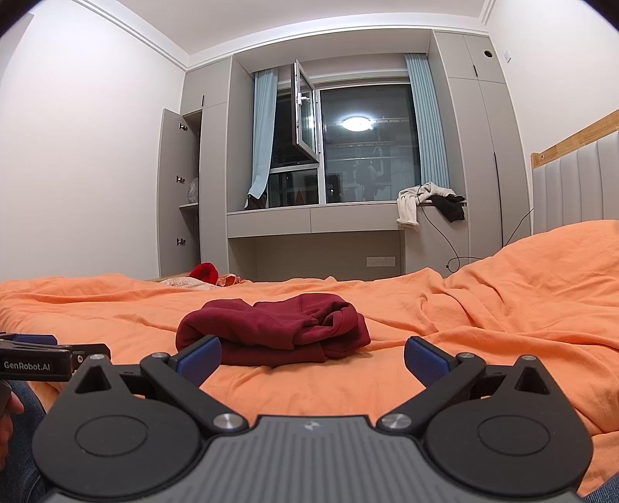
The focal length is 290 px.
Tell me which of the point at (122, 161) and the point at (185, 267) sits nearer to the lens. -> point at (122, 161)
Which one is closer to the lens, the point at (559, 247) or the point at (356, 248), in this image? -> point at (559, 247)
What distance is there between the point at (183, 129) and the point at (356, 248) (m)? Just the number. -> 2.06
